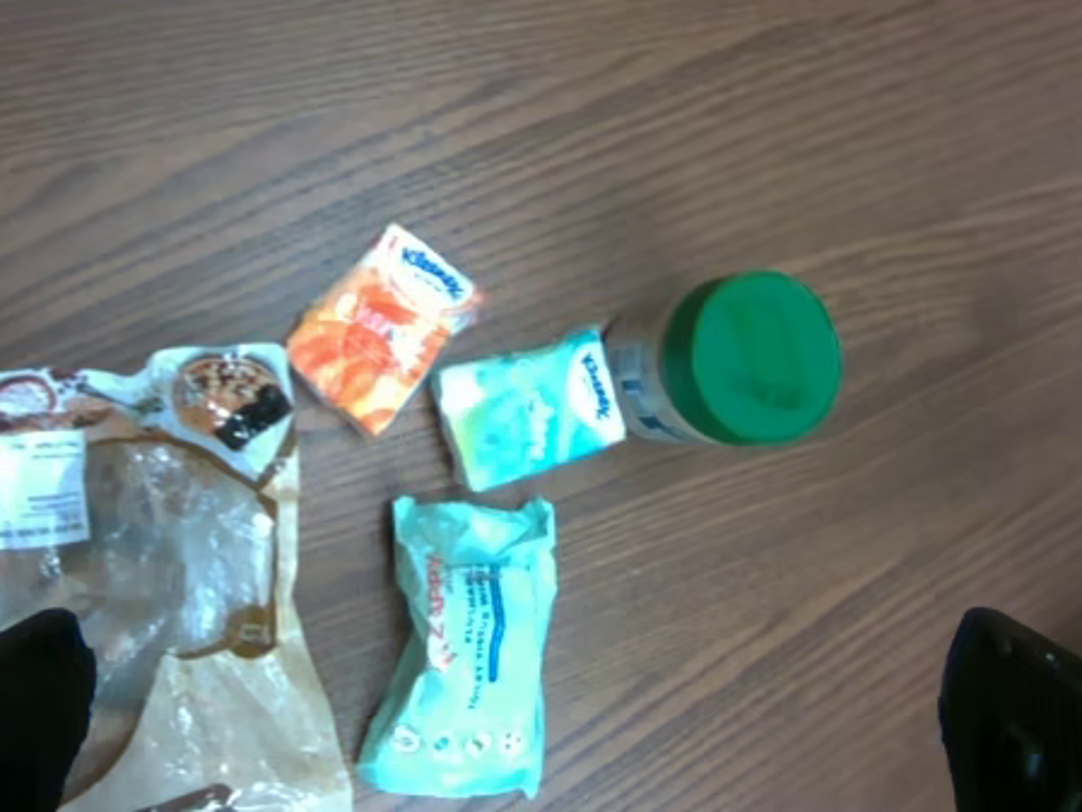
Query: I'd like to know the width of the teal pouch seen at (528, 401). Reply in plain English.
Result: The width across the teal pouch seen at (528, 401) works out to 0.049 metres.
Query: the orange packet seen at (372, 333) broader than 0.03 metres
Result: Yes.
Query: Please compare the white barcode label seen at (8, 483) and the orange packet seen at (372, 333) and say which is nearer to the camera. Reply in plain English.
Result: Of the white barcode label seen at (8, 483) and the orange packet seen at (372, 333), the shallower in depth is the white barcode label.
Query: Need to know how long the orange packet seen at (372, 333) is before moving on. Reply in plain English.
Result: The longest measurement of the orange packet seen at (372, 333) is around 0.073 metres.
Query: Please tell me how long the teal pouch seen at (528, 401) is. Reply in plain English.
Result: At its longest, the teal pouch seen at (528, 401) measures roughly 0.074 metres.
